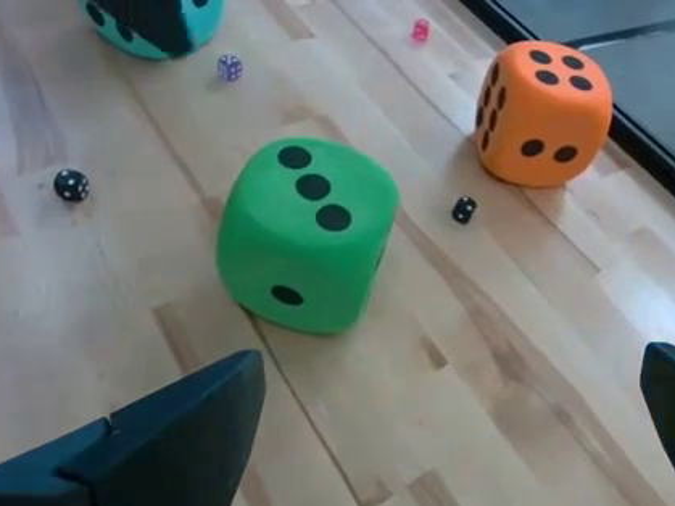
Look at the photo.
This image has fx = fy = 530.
To tow the bright green die located at (x=313, y=199) farther from the orange die located at (x=545, y=95), which way should the robot drag it, right or left? -> left
Suppose the image is rotated 180 degrees. Which of the bright green die located at (x=313, y=199) or the orange die located at (x=545, y=95) would end up nearer the top edge? -> the bright green die
If a person has spotted the bright green die located at (x=313, y=199), is looking rightward in the picture the right advice for finding the orange die located at (x=545, y=95)? -> yes
If you convert top-origin pixel y to y-up coordinates using y' = height - y, which has the smaller y', the bright green die located at (x=313, y=199) or the orange die located at (x=545, y=95)? -> the bright green die
